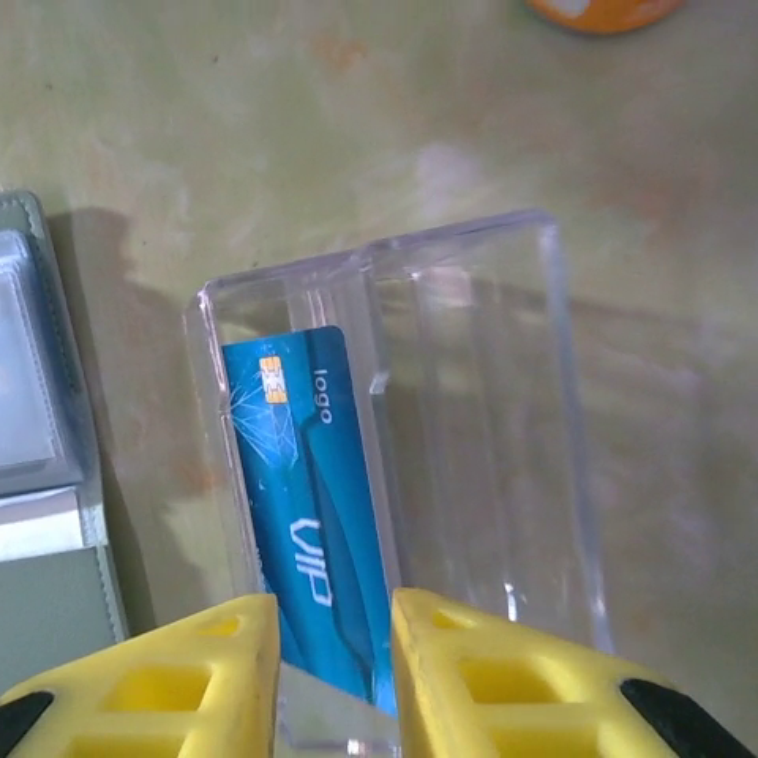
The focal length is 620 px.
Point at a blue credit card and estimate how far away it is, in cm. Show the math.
Location: (292, 390)
Endpoints: (280, 336), (344, 690)
Size in pixels = √((344 − 280)² + (690 − 336)²) = 360 px
True size ≈ 8.4 cm
Depth = focal length × true size ÷ size in pixels = 620 × 8.4 ÷ 360 = 14.5 cm
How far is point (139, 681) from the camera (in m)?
0.070
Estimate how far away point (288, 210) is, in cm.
16.8
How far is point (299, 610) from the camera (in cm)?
14.8
